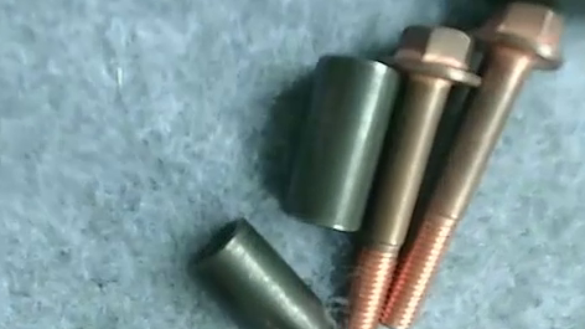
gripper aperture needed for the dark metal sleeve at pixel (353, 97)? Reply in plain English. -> The dark metal sleeve at pixel (353, 97): about 1.6 centimeters.
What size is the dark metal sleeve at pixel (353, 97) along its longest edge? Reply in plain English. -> Around 3.3 centimeters long.
